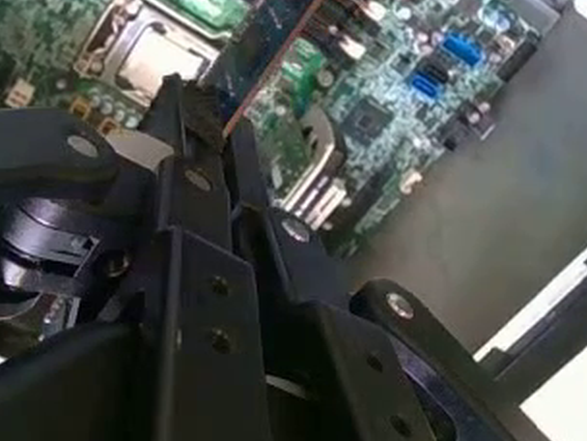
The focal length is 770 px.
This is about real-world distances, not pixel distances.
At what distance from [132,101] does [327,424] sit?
1.078 ft

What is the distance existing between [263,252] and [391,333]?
2.3 cm

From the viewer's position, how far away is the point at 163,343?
0.08m

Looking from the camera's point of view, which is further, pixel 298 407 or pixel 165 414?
pixel 298 407

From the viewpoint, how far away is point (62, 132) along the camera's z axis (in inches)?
4.19

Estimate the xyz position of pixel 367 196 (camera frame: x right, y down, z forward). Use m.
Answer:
(0.040, -0.014, 0.439)

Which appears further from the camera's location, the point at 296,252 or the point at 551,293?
the point at 551,293

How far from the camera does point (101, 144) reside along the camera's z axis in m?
0.11

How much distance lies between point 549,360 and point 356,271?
6.30 inches

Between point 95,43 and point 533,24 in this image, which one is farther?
point 533,24

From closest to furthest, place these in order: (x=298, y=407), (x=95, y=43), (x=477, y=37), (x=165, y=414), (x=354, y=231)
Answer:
(x=165, y=414) < (x=298, y=407) < (x=95, y=43) < (x=477, y=37) < (x=354, y=231)

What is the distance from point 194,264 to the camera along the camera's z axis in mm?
94

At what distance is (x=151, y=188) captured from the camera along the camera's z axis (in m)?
0.12

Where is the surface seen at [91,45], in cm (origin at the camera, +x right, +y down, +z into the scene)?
(-10.1, -8.8, 36.9)

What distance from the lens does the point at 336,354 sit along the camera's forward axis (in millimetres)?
92

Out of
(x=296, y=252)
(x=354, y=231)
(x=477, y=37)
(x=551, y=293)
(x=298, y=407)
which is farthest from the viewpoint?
(x=354, y=231)

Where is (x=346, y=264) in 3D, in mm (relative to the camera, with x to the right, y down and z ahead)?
(30, 25, 463)

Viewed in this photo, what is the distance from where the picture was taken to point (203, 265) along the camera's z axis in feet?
0.31

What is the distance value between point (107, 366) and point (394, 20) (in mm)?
335

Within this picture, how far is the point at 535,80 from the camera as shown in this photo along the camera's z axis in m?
0.39

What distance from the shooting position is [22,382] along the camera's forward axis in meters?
0.07

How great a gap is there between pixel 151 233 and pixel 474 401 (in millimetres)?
48

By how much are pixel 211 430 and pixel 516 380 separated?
0.26 metres
